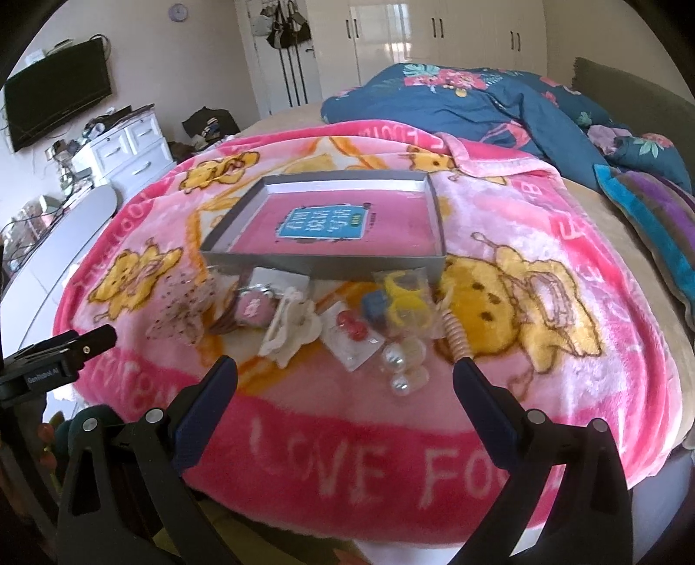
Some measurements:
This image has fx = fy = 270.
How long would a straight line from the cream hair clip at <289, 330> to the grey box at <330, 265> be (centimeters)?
About 9.4 cm apart.
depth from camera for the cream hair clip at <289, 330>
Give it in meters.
I'd estimate 0.223 m.
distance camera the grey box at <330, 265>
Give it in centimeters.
28.7 cm or so.
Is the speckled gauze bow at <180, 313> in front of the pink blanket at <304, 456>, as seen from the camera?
no
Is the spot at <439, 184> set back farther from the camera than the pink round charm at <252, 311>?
yes
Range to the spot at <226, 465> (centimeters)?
Around 17.2 cm.
